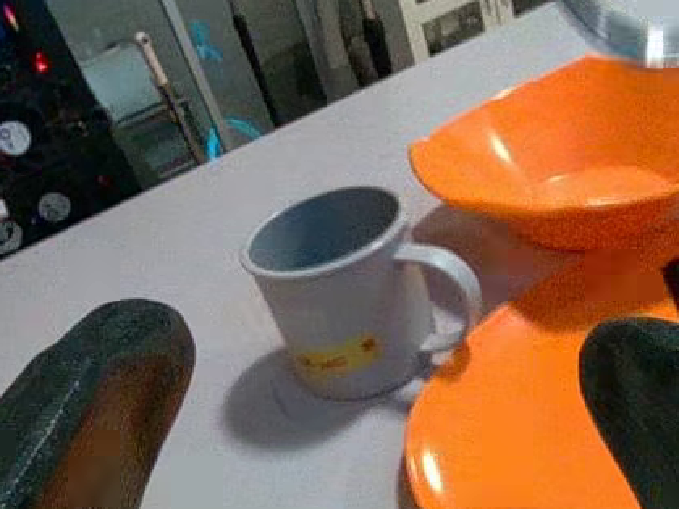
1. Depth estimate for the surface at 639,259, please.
About 12.3 in.
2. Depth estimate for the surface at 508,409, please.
About 10.5 in.
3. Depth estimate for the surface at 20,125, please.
About 35.0 in.
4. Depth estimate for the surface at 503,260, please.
About 14.3 in.
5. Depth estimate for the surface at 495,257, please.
About 14.5 in.
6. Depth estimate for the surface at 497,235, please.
About 15.3 in.
